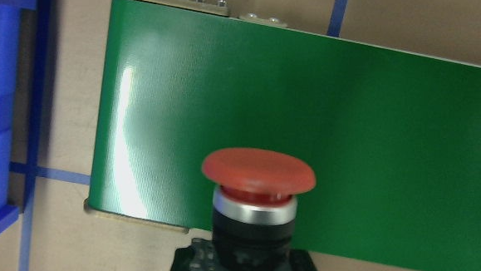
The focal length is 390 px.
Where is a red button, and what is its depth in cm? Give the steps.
Location: (254, 170)
Opposite edges: (203, 164), (315, 180)
Apparent span = sqrt((315 - 203)^2 + (180 - 164)^2) = 113 px
Physical span: about 4.3 cm
Distance from the camera = focal length * physical span / apparent span = 390 * 4.3 / 113 = 14.8 cm
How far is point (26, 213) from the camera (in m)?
0.366
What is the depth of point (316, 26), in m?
0.317
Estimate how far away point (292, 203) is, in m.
0.142
